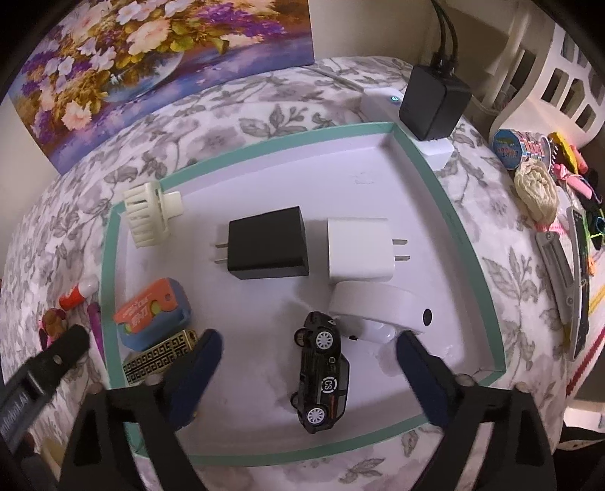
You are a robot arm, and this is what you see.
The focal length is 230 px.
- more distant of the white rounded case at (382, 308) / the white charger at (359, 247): white charger
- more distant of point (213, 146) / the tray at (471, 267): point (213, 146)
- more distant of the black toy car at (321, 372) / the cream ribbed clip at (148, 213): cream ribbed clip
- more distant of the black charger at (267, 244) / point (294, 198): point (294, 198)
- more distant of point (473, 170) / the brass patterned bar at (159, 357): point (473, 170)
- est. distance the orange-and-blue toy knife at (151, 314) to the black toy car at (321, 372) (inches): 5.0
